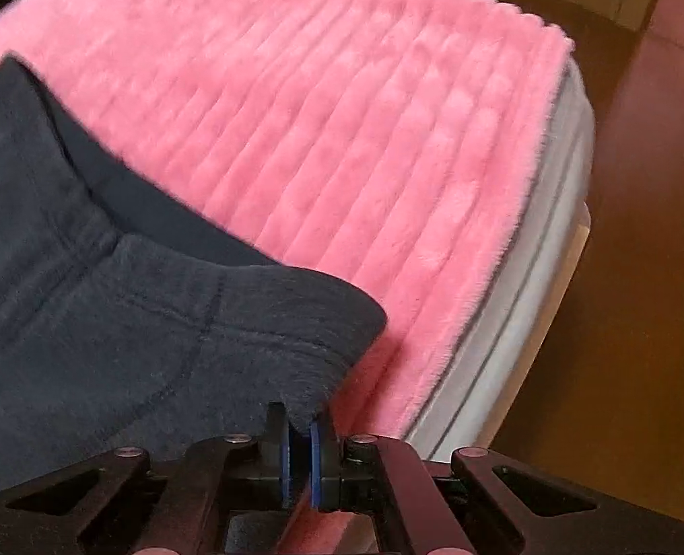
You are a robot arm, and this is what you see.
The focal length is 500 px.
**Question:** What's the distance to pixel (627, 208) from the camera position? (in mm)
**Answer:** 803 mm.

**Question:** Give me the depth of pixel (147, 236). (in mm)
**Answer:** 226 mm.

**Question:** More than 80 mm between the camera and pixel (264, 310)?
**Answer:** Yes.

